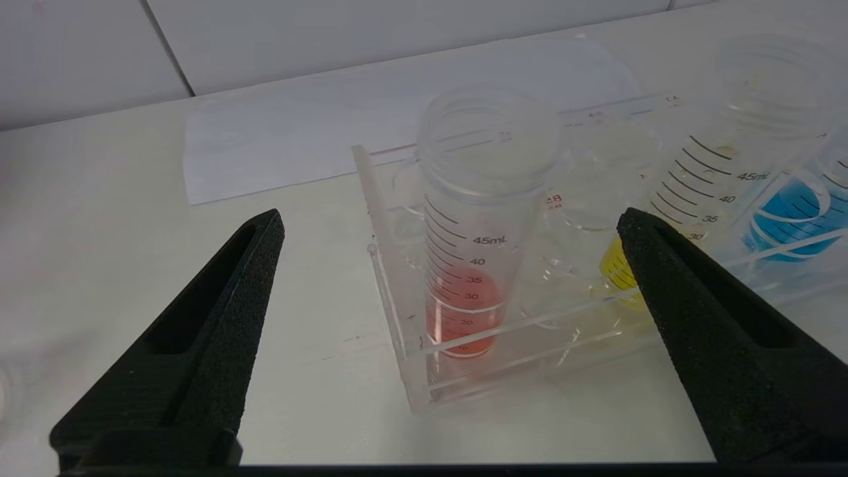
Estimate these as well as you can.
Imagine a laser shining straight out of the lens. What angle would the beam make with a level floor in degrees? 54 degrees
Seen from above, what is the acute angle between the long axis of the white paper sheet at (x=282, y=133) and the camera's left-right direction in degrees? 17 degrees
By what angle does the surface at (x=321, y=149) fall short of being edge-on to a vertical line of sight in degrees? 89 degrees
